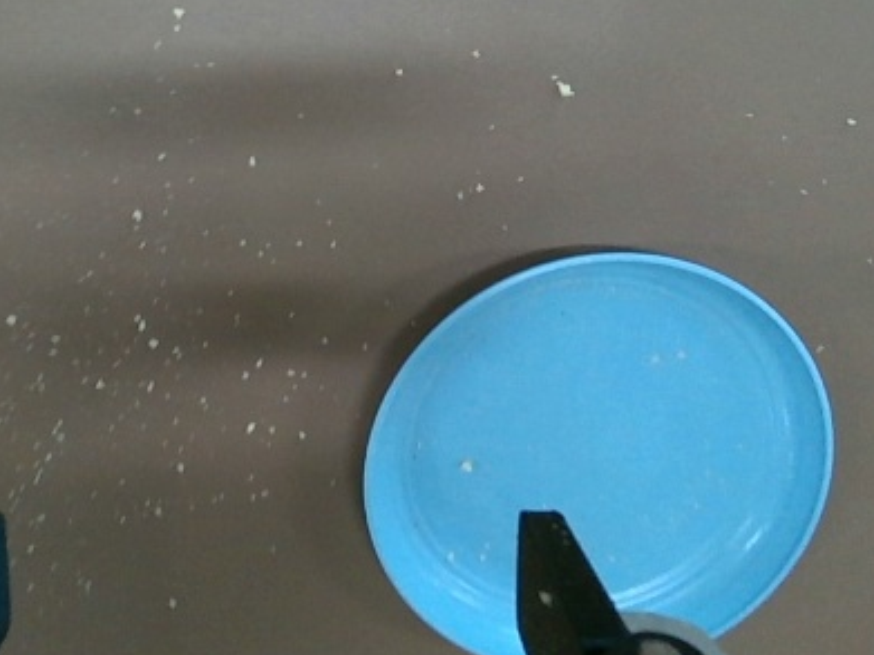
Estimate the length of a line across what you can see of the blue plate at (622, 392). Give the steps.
Actual span ≈ 19.6 cm
Edge pixels: (366, 496), (830, 411)
Span in the image = sqrt((830 - 366)^2 + (496 - 411)^2) = 472 px
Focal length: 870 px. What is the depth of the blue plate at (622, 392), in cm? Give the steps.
Depth = focal length * actual span / span in the image = 870 * 19.6 / 472 = 36.1 cm
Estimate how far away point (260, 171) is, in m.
0.352
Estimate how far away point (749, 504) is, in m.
0.381
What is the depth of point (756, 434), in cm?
37.4
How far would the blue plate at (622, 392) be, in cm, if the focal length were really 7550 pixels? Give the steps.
Depth = focal length * actual span / span in the image = 7550 * 19.6 / 472 = 313.5 cm
